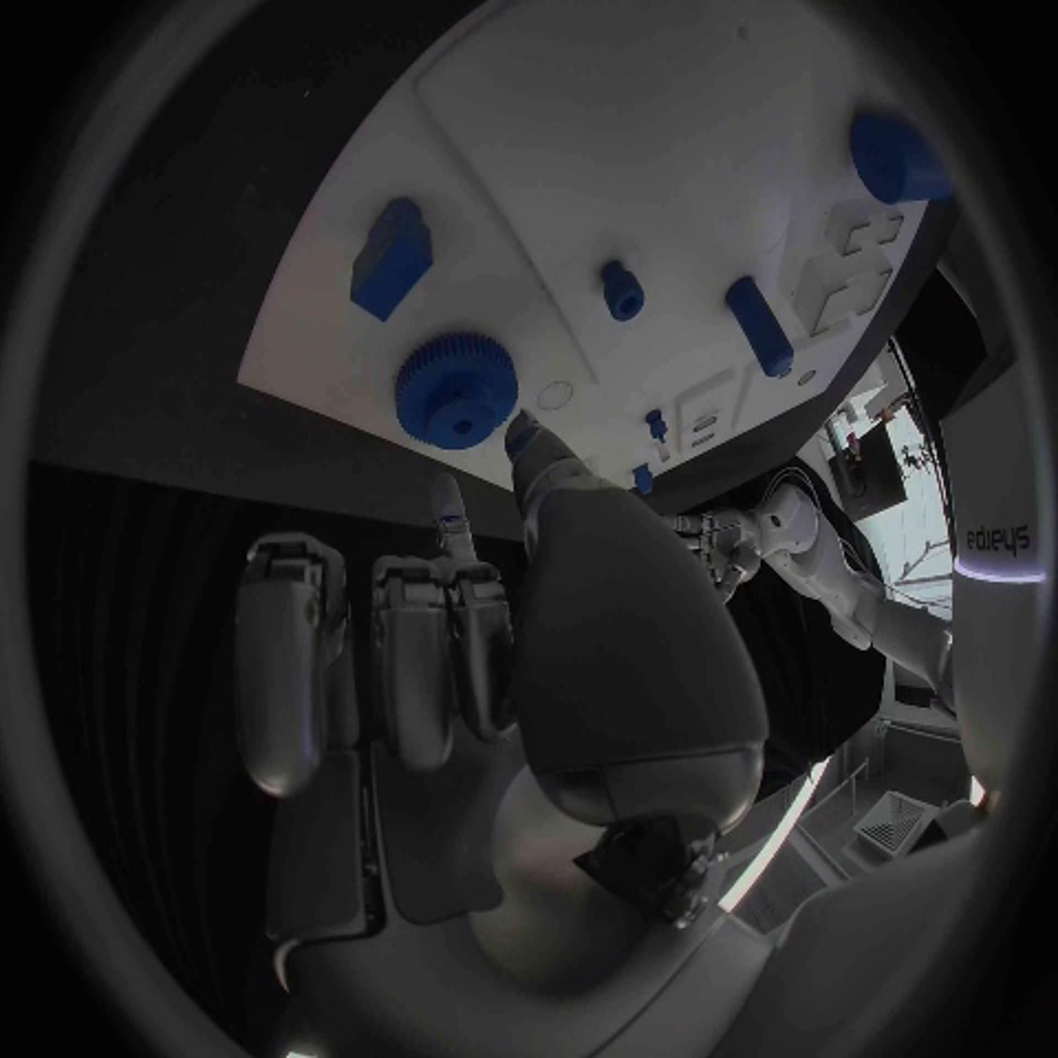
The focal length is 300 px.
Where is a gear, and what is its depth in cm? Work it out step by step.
Location: (457, 391)
Edge pixels: (456, 333), (456, 448)
Apparent span = 448 − 333 = 115 px
Real span ≈ 4.7 cm
Depth = focal length × real span / apparent span = 300 × 4.7 / 115 = 12.3 cm
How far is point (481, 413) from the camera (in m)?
0.13
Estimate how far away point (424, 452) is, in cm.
18.7
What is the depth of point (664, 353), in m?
0.13
